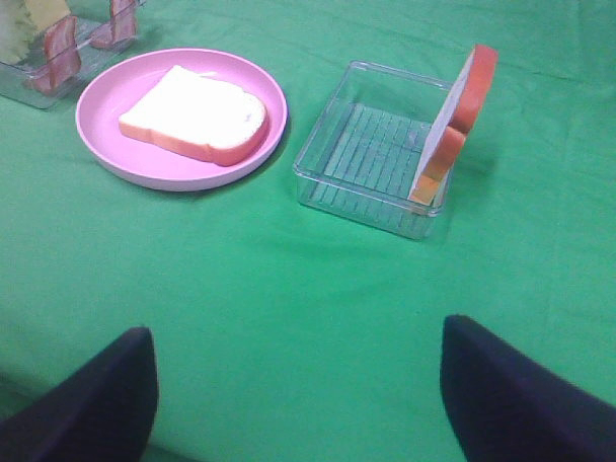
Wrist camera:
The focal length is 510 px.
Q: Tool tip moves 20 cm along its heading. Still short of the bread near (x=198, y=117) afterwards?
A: Yep
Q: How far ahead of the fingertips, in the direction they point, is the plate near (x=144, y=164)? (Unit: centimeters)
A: Close to 37.8 cm.
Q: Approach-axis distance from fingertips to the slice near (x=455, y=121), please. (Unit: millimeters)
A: I'd say 297 mm.
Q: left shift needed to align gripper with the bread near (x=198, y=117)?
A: Yep
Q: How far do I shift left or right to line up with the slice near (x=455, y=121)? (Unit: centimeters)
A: 13.4 cm to the right, approximately.
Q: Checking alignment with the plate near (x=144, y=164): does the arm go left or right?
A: My answer: left.
